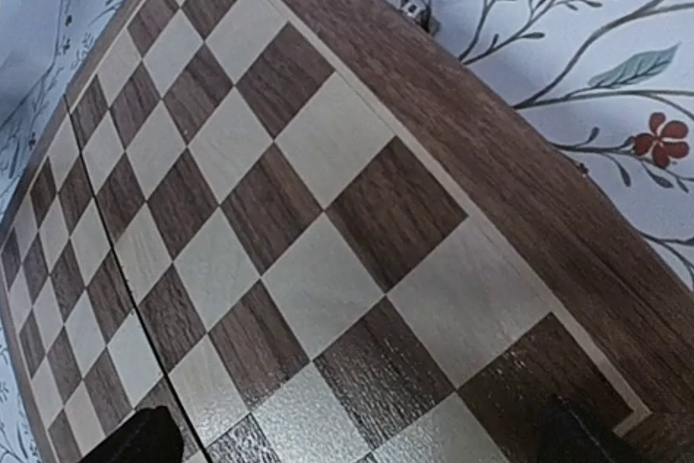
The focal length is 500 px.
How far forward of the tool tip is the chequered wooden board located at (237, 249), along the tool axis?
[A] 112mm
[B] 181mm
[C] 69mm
[C] 69mm

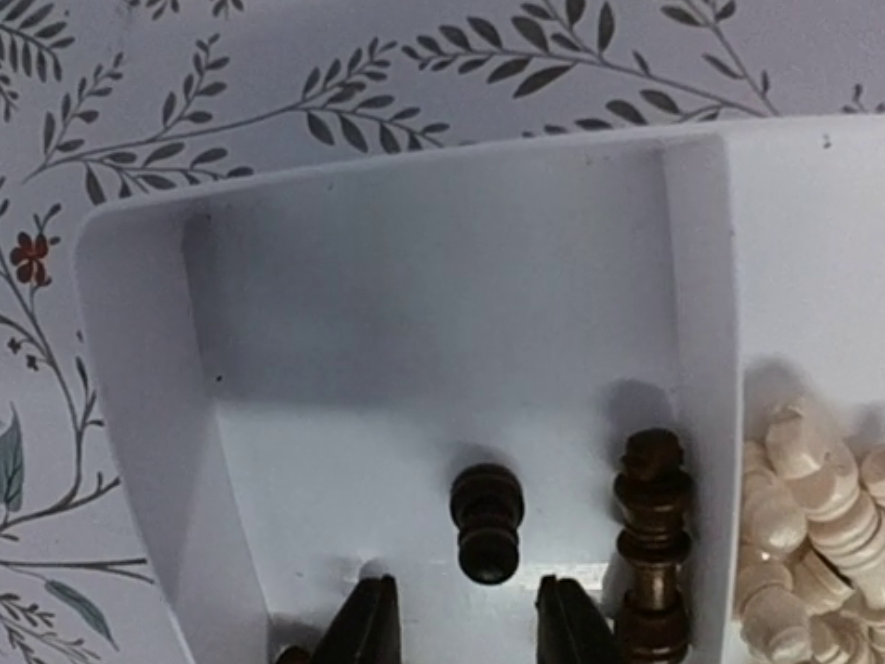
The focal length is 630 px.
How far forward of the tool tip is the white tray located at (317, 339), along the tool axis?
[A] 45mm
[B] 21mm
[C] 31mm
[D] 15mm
[A] 45mm

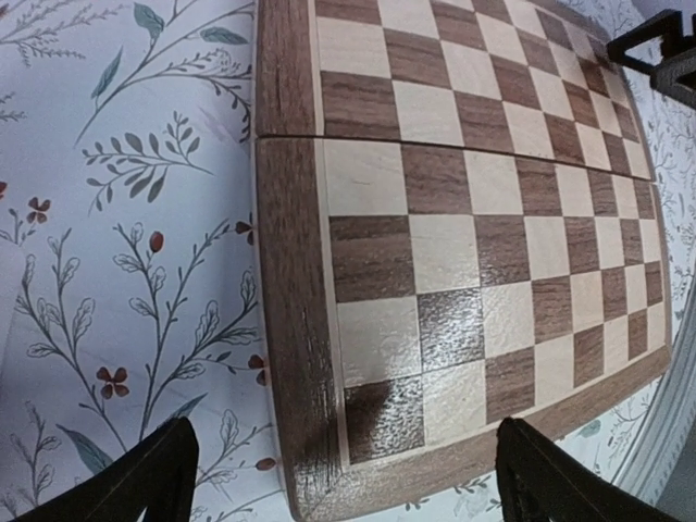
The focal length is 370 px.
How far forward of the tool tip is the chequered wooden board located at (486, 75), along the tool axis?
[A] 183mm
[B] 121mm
[B] 121mm

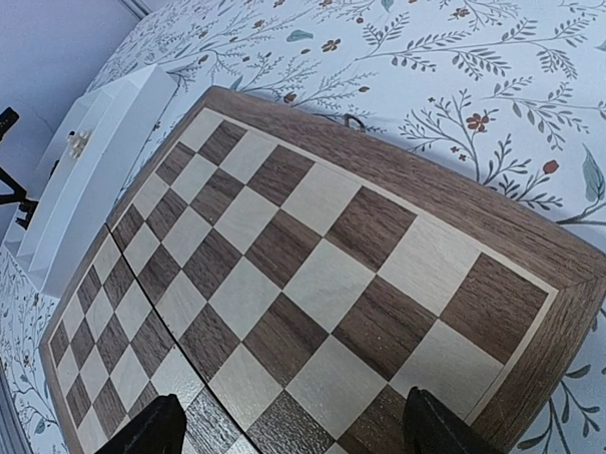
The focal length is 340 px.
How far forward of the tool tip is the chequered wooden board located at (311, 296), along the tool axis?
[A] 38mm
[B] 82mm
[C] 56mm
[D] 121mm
[C] 56mm

